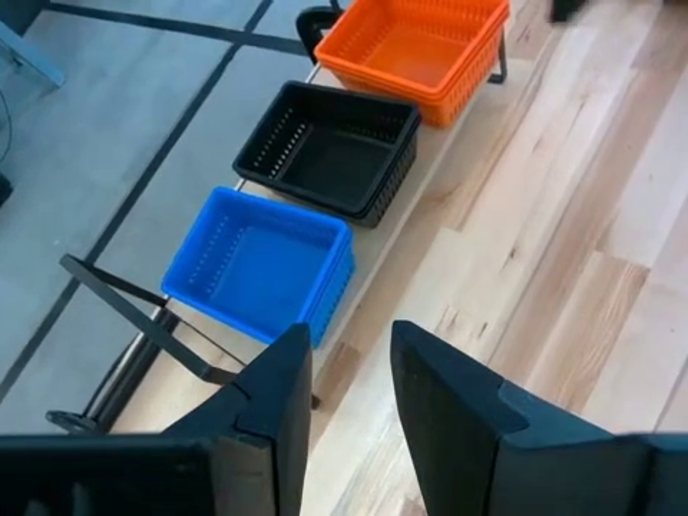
Measured in 3D, the distance from pixel (622, 177) to the blue basket at (257, 264) is 351 mm.
Measured in 3D, the distance from pixel (202, 486) to pixel (30, 307) is 2416 mm.
Measured in 3D, the distance from pixel (360, 152) to pixel (354, 165) is 16 mm.
Measured in 3D, the distance from pixel (214, 36) to pixel (596, 227) is 2331 mm.
Of the pair pixel (202, 486) and pixel (596, 227), the one farther out is pixel (596, 227).
